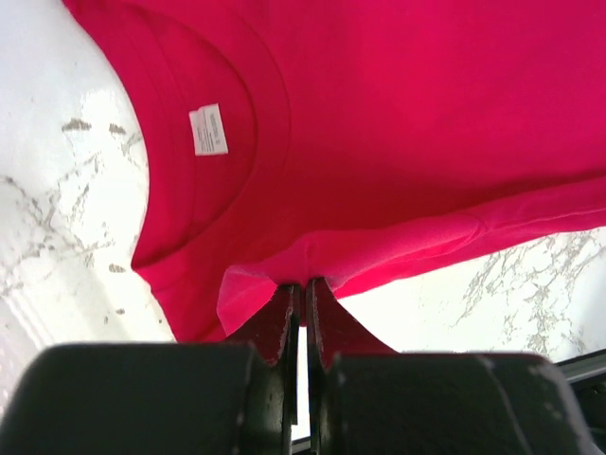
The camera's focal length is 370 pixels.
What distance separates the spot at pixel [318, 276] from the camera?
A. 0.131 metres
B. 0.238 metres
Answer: A
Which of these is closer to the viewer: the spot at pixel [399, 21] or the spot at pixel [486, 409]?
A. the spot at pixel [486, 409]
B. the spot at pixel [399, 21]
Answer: A
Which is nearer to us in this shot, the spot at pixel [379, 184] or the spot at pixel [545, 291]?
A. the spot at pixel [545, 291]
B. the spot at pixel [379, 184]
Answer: B
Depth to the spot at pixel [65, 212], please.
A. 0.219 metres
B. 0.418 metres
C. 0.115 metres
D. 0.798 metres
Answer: A
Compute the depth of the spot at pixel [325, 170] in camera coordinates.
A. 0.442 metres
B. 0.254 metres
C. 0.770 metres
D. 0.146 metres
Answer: B
